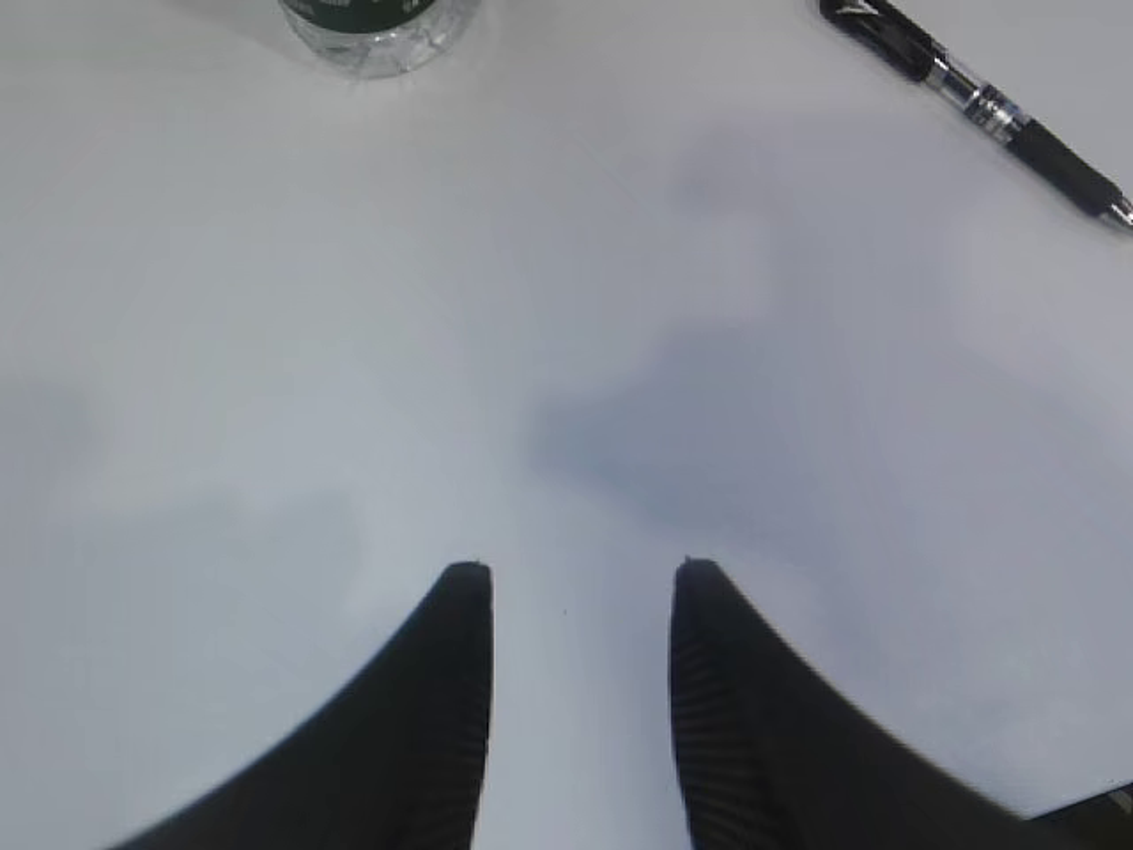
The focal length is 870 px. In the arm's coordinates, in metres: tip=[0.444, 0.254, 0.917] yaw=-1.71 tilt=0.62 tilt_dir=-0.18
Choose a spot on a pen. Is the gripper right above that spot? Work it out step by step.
Pen: pixel (983, 107)
Where the gripper would land: (563, 623)
Gap right in the image ≈ 0.139 m
Gap up in the image ≈ 0.169 m
Image right, in the arm's axes = (cos(yaw), sin(yaw)) = (cos(-1.71), sin(-1.71)) = (-0.139, -0.990)
Image up, in the arm's axes = (-sin(yaw), cos(yaw)) = (0.990, -0.139)
Move = gap right × image right + gap up × image up = 0.139 × (-0.139, -0.990) + 0.169 × (0.990, -0.139) = (0.148, -0.161) m
Goal = tip + move = (0.444, 0.254) + (0.148, -0.161) = (0.592, 0.093) m
Distance to move = √(0.148² + (-0.161)²) = 0.219 m
Lined up (within 0.02 m)? 0.219 ≥ 0.02, so no
